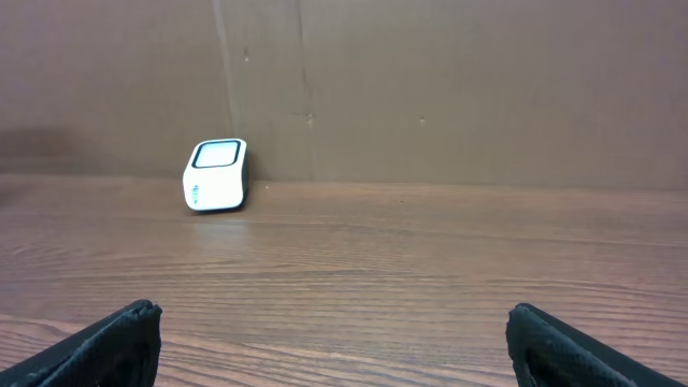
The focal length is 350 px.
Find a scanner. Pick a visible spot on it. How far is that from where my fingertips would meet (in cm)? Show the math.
Where the fingertips would meet: at (340, 320), depth ≈ 9.5 cm
Scanner: at (216, 175), depth ≈ 53.4 cm
Ahead = object depth − fingertip depth = 53.4 − 9.5 = 43.9 cm
Right of the fingertips ≈ -19.1 cm
Down from the fingertips ≈ -6.0 cm
Straight-line distance = √(ahead² + right² + down²) = √(43.9² + (-19.1)² + (-6.0)²) = 48.2 cm
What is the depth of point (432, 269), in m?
0.407
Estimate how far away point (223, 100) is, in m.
0.627
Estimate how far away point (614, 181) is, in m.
0.568
